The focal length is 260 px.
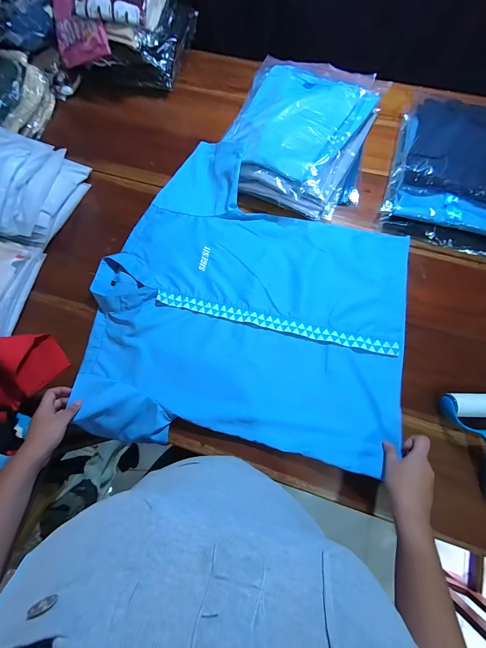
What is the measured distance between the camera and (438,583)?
1.087ft

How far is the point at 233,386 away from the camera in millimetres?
546

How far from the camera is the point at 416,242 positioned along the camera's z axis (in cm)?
62.1

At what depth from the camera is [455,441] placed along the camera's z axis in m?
0.50

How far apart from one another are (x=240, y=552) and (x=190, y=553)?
0.122 feet

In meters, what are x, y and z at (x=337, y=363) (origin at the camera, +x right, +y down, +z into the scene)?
(0.199, 0.083, 0.551)

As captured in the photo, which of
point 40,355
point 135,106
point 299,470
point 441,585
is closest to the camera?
point 441,585

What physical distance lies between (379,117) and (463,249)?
45.0 cm

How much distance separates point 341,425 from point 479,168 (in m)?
0.65

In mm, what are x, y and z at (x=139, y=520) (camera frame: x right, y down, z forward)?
(-78, 149, 199)

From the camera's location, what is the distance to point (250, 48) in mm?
777

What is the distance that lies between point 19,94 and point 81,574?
1.02 m

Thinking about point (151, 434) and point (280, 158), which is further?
point (280, 158)

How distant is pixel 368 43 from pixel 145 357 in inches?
35.61

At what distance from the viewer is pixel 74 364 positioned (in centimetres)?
59.5

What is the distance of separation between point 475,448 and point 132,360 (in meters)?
0.70

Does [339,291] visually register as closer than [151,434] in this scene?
No

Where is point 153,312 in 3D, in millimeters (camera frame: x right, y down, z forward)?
(-200, -25, 586)

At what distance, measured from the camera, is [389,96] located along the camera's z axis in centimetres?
76.5

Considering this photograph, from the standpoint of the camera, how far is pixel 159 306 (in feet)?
1.96

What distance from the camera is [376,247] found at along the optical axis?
61.4 centimetres

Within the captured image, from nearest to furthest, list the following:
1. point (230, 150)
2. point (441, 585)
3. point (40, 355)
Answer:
point (441, 585) < point (40, 355) < point (230, 150)

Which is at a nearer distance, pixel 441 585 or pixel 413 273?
pixel 441 585
